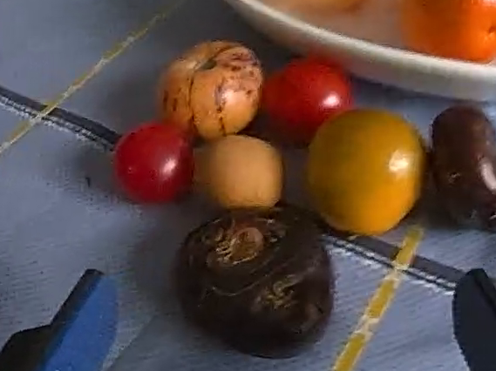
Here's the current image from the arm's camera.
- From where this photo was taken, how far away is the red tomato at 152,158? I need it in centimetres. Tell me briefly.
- The depth of the red tomato at 152,158 is 17 centimetres.
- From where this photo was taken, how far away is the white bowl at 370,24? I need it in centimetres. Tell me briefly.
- The depth of the white bowl at 370,24 is 23 centimetres.
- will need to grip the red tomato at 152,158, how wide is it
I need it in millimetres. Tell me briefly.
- The span of the red tomato at 152,158 from edge to edge is 26 millimetres.
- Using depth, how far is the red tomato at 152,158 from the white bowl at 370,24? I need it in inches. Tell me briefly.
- Going straight from the red tomato at 152,158 to the white bowl at 370,24 covers 5 inches.
